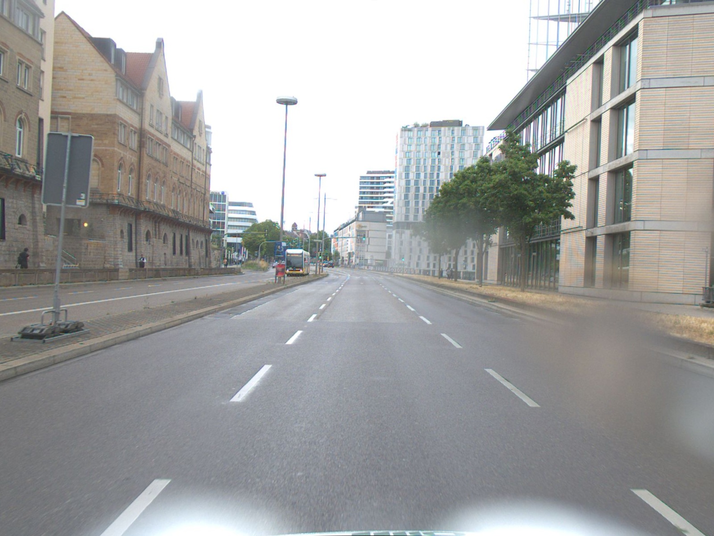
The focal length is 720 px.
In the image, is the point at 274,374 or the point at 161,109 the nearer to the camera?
the point at 274,374

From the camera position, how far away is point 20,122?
145ft

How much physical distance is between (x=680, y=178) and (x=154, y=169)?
161 ft

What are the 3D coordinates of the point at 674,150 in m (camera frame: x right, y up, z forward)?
(17.00, 5.98, 38.19)

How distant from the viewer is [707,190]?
37602 mm

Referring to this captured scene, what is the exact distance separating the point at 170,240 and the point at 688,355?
69.1 m

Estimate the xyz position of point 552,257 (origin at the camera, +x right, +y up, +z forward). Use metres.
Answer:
(15.76, 0.80, 57.76)

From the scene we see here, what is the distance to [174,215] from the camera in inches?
3162

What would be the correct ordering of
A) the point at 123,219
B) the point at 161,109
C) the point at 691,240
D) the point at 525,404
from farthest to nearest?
the point at 161,109, the point at 123,219, the point at 691,240, the point at 525,404

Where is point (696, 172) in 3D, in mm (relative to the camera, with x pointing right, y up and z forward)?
(17987, 4804, 37784)

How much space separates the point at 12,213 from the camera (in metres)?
42.7

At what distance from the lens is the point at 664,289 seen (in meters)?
38.3

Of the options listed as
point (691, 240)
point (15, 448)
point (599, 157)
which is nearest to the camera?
point (15, 448)

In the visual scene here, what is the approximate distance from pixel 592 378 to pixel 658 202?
31459 mm

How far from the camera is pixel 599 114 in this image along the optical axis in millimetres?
45839

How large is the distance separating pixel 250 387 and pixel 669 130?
35462 millimetres

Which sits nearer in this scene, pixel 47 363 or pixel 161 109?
pixel 47 363

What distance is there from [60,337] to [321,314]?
11026 millimetres

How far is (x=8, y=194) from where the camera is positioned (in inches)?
1670

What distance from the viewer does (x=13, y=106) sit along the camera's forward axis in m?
42.7

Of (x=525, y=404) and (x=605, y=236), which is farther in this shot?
(x=605, y=236)

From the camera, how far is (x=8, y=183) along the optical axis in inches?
1665

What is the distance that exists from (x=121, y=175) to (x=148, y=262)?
8.81 meters
